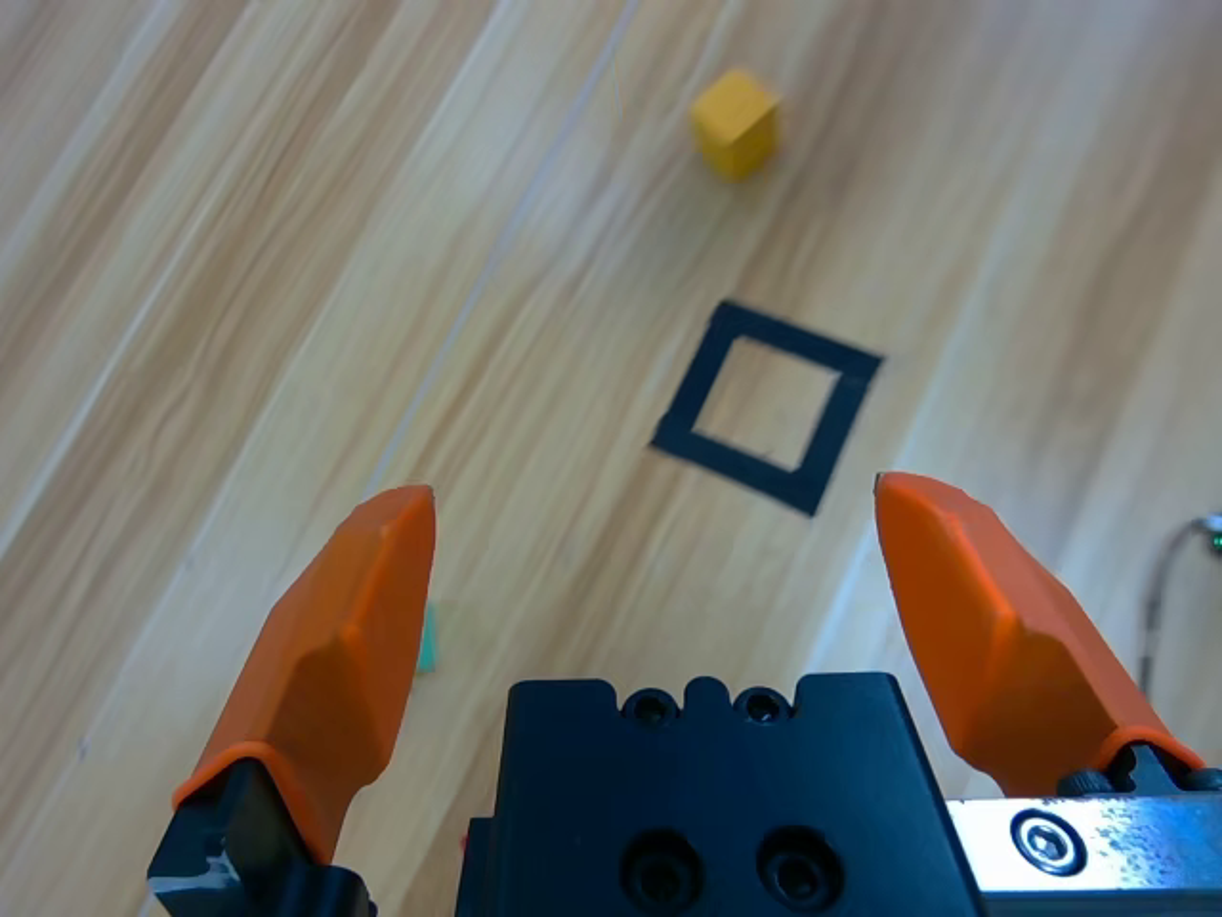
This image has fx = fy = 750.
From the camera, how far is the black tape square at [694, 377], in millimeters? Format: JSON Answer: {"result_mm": 447}
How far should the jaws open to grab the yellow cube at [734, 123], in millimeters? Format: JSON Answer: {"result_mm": 58}
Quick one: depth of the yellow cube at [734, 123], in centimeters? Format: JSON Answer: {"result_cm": 43.5}
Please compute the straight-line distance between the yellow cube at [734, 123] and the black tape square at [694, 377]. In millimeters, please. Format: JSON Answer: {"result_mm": 149}
